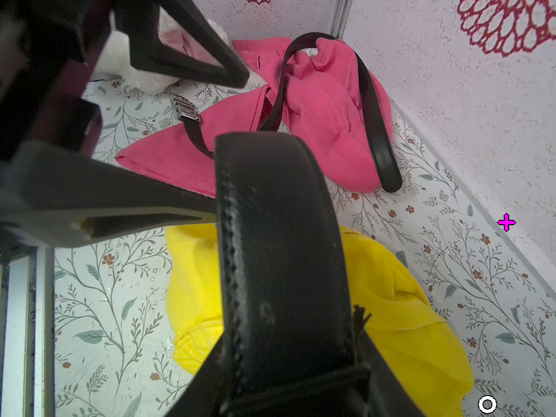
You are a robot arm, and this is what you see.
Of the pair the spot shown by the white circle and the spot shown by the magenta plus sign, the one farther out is the spot shown by the magenta plus sign.
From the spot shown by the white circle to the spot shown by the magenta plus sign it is 312 millimetres.
